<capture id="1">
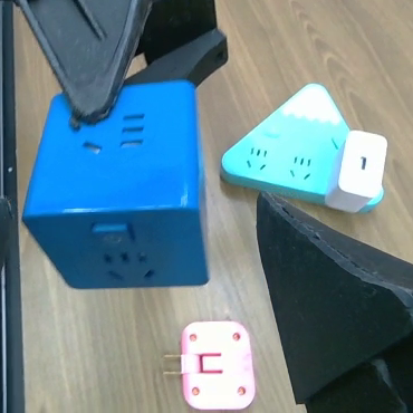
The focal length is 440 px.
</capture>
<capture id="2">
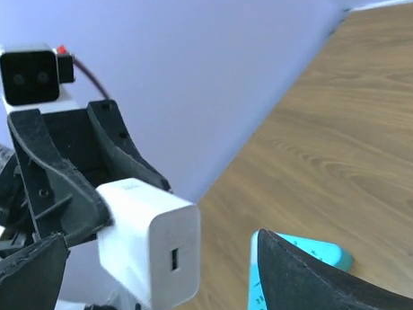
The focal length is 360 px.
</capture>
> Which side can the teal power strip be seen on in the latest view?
right
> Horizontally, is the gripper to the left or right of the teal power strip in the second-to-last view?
left
